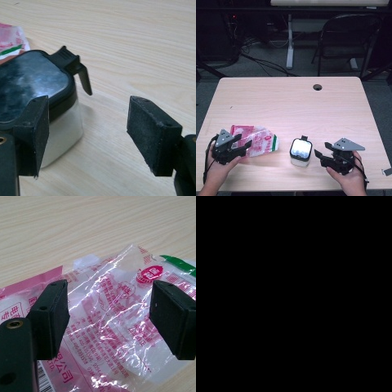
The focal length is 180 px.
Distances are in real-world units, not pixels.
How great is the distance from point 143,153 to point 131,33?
292 mm

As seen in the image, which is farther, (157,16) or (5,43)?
(157,16)

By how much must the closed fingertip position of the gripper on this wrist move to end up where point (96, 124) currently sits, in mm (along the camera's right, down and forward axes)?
(4, 25, 101)

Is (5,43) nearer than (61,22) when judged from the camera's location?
Yes

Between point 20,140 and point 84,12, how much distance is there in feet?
1.289

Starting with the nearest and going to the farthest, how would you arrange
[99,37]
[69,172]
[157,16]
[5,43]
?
[69,172], [5,43], [99,37], [157,16]

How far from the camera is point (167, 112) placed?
22.3 cm

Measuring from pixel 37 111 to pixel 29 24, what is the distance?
1.208ft

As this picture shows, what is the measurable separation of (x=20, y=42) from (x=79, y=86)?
12.0 centimetres

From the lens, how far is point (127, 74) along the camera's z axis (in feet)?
0.875

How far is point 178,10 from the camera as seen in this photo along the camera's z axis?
0.386 m

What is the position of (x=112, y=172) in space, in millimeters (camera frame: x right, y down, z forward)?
(13, 74, 178)

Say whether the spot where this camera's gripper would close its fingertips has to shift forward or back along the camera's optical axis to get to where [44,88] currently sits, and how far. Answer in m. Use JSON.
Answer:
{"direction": "forward", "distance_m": 0.021}

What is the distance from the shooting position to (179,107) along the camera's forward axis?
0.748ft

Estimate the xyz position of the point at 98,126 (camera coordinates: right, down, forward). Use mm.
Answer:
(0, 33, 212)

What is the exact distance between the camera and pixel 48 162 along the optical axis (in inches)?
6.82

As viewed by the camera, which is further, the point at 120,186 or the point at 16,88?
the point at 120,186

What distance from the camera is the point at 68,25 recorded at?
0.365m

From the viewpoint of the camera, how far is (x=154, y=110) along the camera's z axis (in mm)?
86

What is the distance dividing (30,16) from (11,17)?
0.050 meters

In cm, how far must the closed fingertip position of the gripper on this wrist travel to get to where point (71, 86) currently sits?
3.1

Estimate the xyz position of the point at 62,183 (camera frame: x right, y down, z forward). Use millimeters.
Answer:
(-35, 84, 171)

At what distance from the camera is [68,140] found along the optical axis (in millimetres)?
179

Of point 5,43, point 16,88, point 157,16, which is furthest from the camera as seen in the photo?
point 157,16

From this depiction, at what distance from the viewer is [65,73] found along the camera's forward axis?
5.62 inches

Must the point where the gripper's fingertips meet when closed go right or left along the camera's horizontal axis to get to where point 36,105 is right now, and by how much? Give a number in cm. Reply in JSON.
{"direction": "left", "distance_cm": 2.4}

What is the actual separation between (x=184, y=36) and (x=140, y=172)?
253mm
